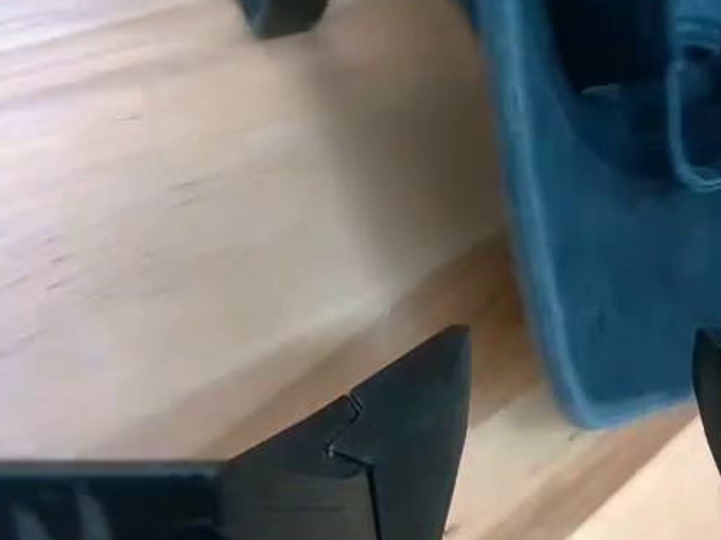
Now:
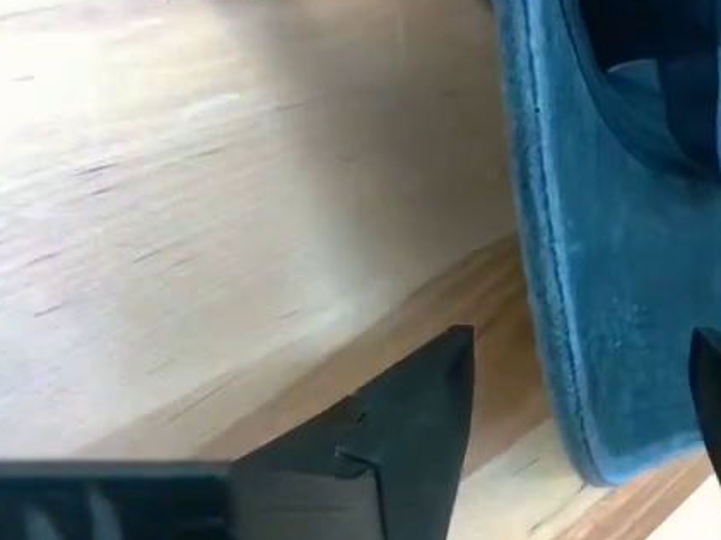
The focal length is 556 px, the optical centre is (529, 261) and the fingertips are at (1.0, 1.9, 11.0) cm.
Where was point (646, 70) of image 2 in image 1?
[613, 90]
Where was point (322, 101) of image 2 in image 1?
[351, 128]
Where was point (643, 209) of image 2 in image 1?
[614, 205]
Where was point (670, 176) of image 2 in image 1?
[636, 177]
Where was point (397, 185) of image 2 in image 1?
[415, 187]
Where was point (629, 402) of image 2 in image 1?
[610, 369]
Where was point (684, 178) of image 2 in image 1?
[647, 179]
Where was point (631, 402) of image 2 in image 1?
[611, 369]
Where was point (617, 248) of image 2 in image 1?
[592, 237]
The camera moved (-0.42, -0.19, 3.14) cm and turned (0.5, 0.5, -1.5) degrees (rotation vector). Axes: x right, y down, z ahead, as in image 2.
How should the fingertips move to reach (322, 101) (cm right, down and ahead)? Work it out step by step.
Same point in image 1: (351, 128)
Lens distortion: small
Corrected for the turn = (351, 128) rotated by (-0.5, -0.5, 1.5) degrees = (350, 128)
Disparity in x = 350 - 322 = 28 px
Pixels from centre = 350 - 529 = -179 px
Depth = (focal length * move right - pixels from centre * move ahead) / disparity = (556 * (-0.42) - (-179) * 3.14) / 28 = (-233.52 - (-562.06)) / 28 = 328.54 / 28 = 11.7 cm
Right of the camera = (x - centre x) * depth / focal length = (322 - 529) * 11.7 / 556 = -4.4 cm
Down from the camera = (y - centre y) * depth / focal length = (101 - 261) * 11.7 / 556 = -3.4 cm
Offset = (right, down, depth) - fingertips = (-4.4, -3.4, 11.7) - (1.0, 1.9, 11.0) = (-5.4, -5.3, 0.7) cm
Between the fingers? no
